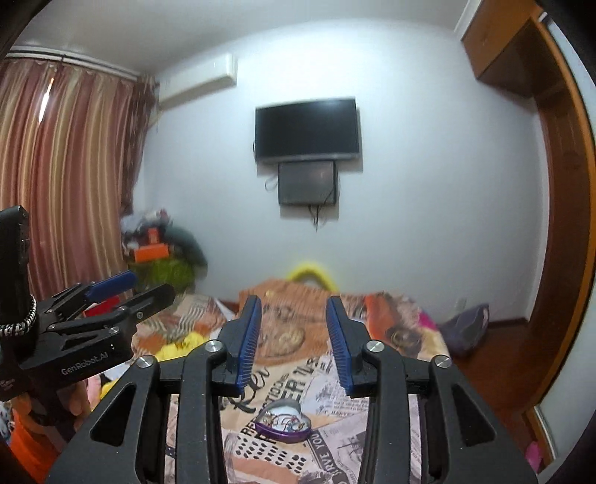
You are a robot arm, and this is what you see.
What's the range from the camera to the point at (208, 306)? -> Around 119.2 centimetres
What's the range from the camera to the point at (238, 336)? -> Around 8.9 centimetres
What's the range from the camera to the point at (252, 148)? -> Around 162.5 centimetres
